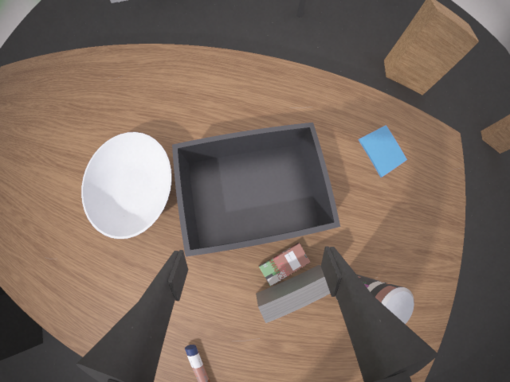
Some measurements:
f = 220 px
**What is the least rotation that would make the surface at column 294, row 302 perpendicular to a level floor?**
90°.

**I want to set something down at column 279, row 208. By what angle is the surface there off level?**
0°.

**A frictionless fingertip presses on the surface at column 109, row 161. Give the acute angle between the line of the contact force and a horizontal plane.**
41°.

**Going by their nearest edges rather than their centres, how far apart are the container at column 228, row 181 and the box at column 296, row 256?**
1.2 centimetres.

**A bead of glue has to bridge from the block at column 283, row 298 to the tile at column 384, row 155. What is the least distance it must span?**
18.7 centimetres.

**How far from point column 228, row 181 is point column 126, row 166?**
17.9 centimetres.

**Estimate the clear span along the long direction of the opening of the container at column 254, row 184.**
17.9 centimetres.

